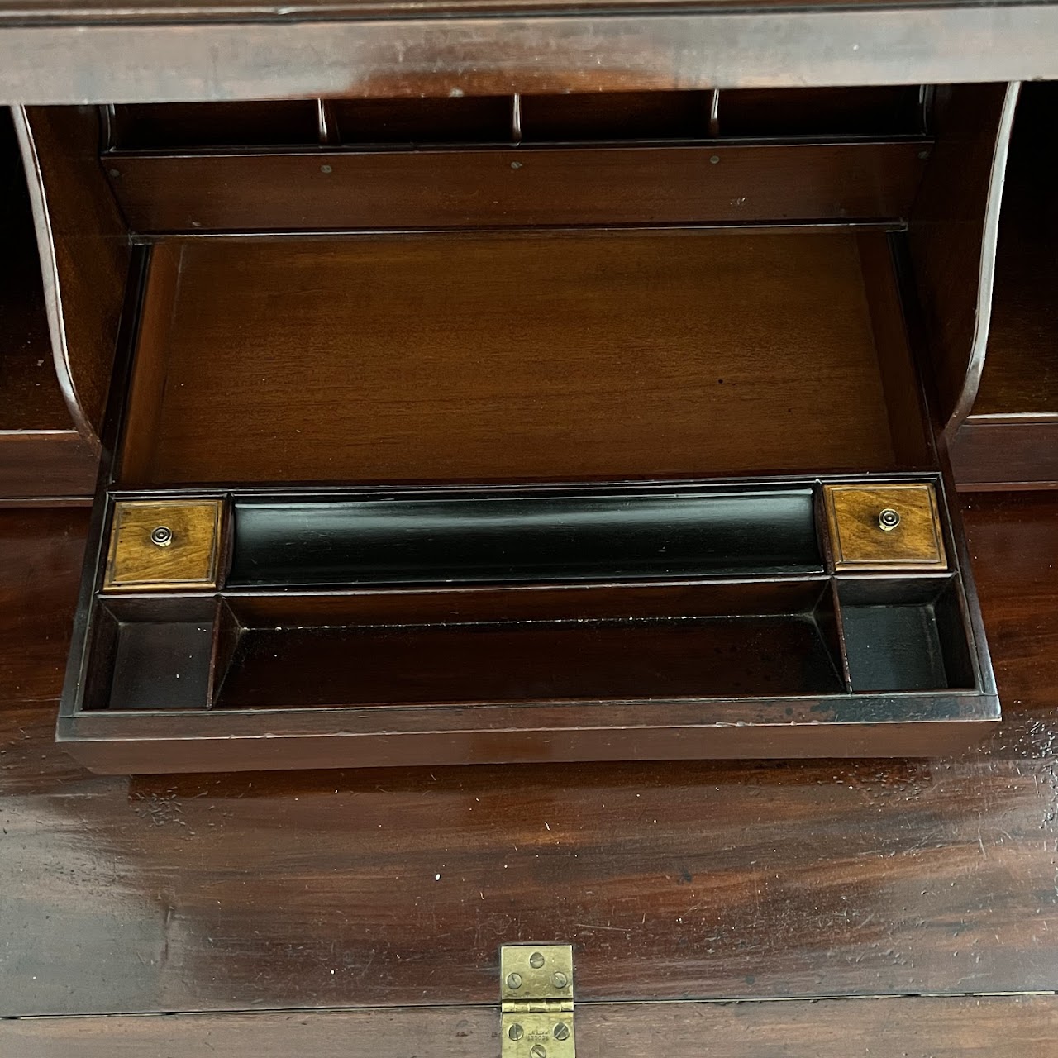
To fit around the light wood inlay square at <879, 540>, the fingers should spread 2 inches.
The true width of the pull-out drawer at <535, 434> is 16 inches.
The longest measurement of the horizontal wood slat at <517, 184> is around 15 inches.
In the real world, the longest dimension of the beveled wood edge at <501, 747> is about 16 inches.
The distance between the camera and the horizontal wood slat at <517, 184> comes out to 33 inches.
